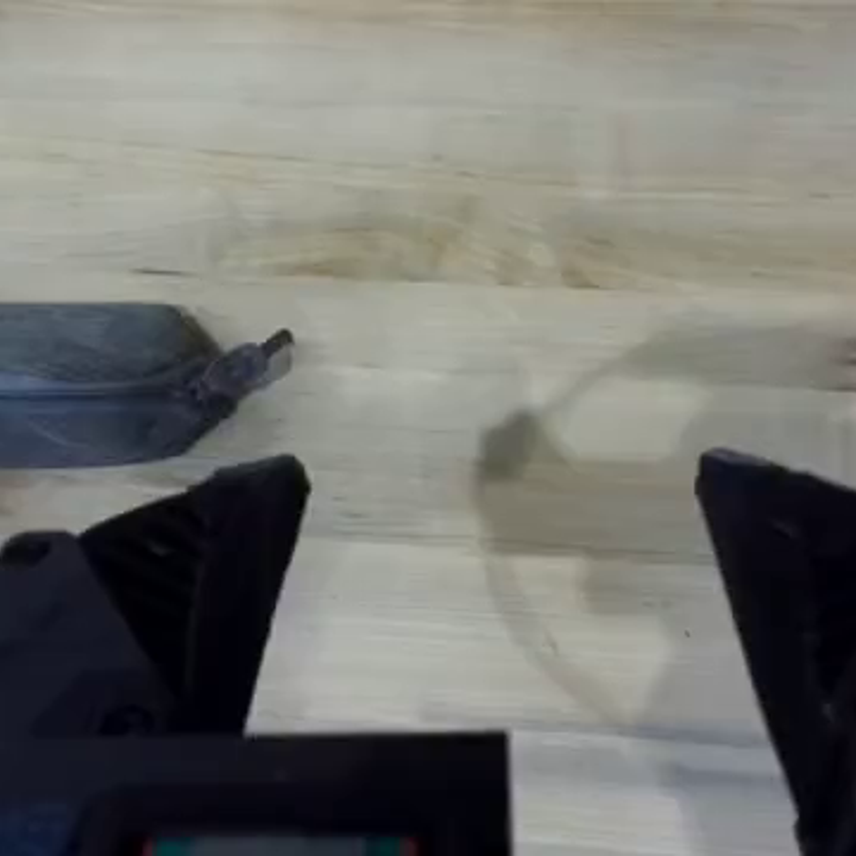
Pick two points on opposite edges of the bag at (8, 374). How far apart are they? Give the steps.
Actual size ≈ 8.0 cm
Edges: (8, 303), (8, 467)
Size in pixels = 467 - 303 = 164 px
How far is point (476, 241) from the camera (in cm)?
44.4
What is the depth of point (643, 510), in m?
0.43
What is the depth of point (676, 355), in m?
0.43
